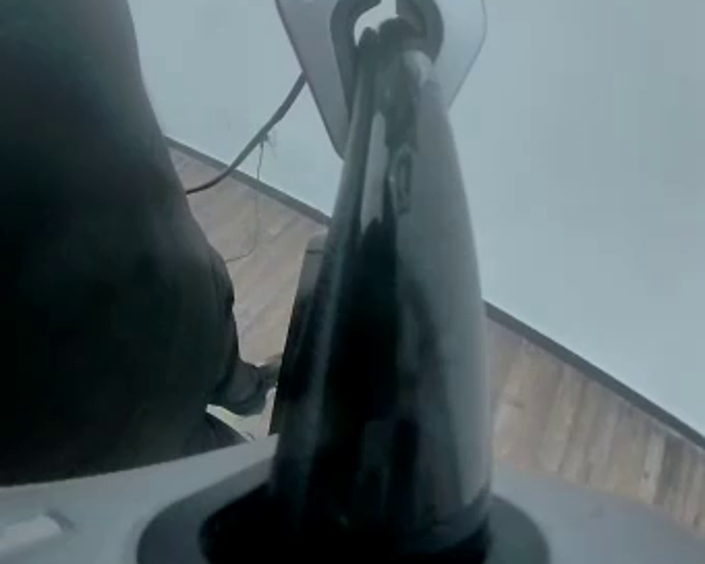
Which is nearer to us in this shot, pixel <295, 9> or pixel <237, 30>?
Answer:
pixel <295, 9>
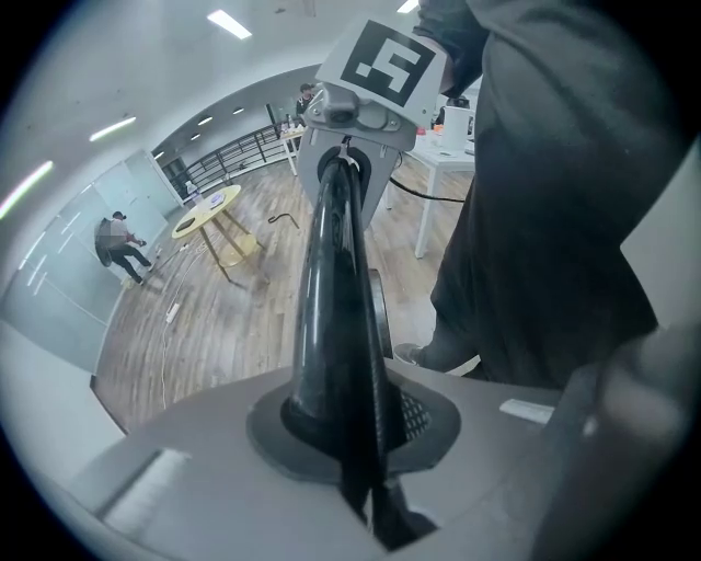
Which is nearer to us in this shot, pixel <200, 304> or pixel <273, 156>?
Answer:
pixel <200, 304>
